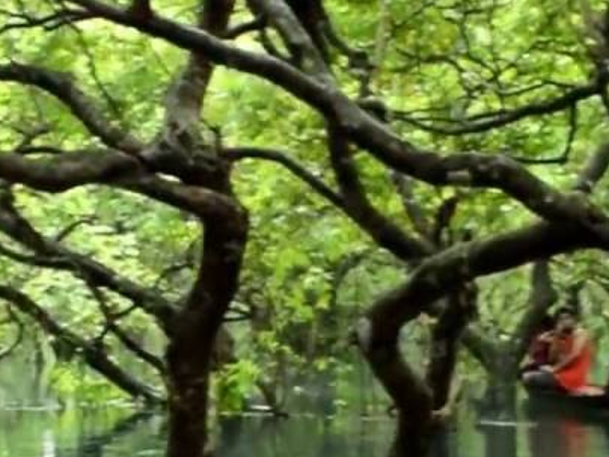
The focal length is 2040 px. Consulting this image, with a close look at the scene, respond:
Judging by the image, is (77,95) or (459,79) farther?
(459,79)

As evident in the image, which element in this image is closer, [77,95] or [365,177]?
[77,95]

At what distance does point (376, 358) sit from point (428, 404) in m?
1.01

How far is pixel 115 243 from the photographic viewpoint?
2191 cm

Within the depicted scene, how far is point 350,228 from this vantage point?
1974cm

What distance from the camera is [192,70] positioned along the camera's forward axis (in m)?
12.9

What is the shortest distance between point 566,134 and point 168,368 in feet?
18.8

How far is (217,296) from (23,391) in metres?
21.9

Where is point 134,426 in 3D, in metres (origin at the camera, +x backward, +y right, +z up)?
(-24.90, -2.06, -2.40)

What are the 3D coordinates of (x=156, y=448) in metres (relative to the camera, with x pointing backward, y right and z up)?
(-21.35, -1.55, -2.30)

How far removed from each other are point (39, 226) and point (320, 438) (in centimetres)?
387

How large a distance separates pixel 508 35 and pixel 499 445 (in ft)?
18.1

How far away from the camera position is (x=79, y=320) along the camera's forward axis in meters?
24.4

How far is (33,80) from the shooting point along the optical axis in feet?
36.9

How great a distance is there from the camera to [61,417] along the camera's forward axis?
27.5 meters

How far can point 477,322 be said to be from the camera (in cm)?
2490

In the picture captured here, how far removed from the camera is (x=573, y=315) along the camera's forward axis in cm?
2697

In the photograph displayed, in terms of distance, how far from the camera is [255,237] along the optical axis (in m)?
19.0

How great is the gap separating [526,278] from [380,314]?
18.6 m

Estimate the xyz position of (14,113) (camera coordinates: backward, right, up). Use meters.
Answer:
(-16.38, -2.29, 0.90)
